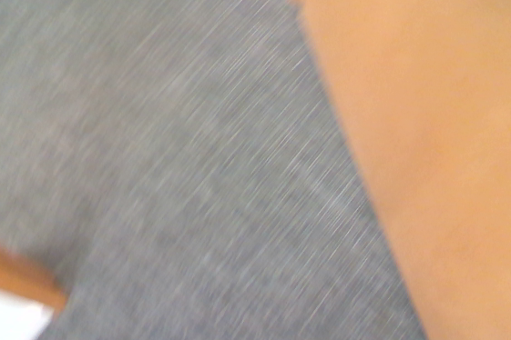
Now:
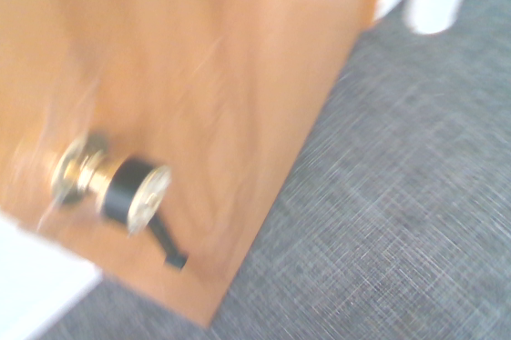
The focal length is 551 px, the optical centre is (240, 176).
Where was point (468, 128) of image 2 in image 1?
hidden
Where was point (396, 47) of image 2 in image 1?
hidden
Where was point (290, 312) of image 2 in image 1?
[263, 321]
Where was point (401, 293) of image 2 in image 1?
[376, 286]
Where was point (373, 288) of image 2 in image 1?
[347, 285]
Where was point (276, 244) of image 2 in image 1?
[241, 249]
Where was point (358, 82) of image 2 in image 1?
[309, 71]
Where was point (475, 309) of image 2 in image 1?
hidden
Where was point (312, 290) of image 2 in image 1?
[284, 294]
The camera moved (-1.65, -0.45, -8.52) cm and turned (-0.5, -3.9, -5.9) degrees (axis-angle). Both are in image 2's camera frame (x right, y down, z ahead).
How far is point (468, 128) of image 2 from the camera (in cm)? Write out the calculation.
In image 1: hidden, so can't triangulate
Estimated depth ≈ 139.4 cm
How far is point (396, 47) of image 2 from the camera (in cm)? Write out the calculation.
In image 1: hidden, so can't triangulate
Estimated depth ≈ 148.2 cm
